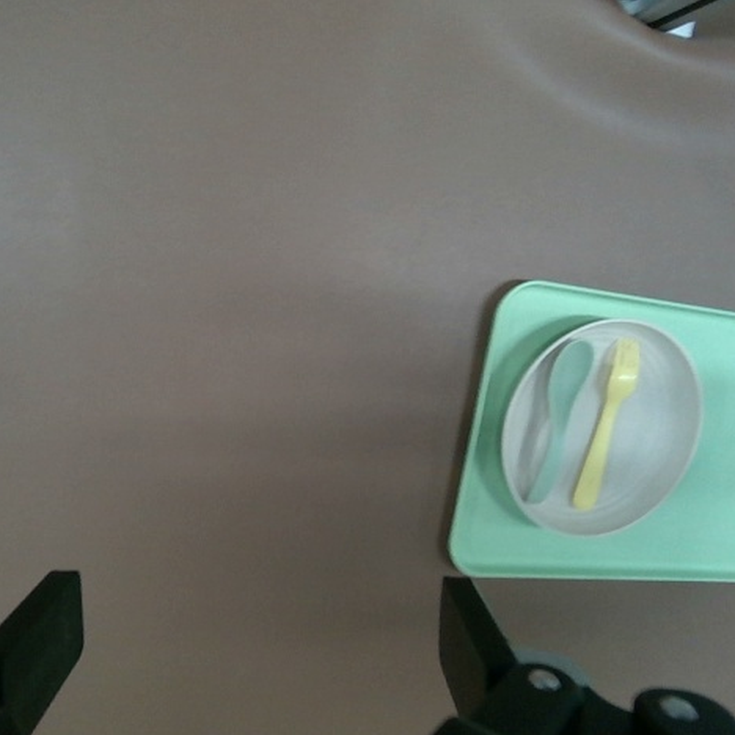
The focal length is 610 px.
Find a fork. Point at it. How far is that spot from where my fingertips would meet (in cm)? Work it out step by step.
Where the fingertips would meet: at (262, 610), depth ≈ 16.4 cm
Fork: at (607, 426), depth ≈ 53.2 cm
Ahead = object depth − fingertip depth = 53.2 − 16.4 = 36.8 cm
Right of the fingertips ≈ 28.0 cm
Down from the fingertips ≈ -2.2 cm
Total distance = √(ahead² + right² + down²) = √(36.8² + 28.0² + (-2.2)²) = 46.3 cm
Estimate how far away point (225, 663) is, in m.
0.52
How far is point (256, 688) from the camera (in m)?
0.53
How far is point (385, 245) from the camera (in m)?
0.48
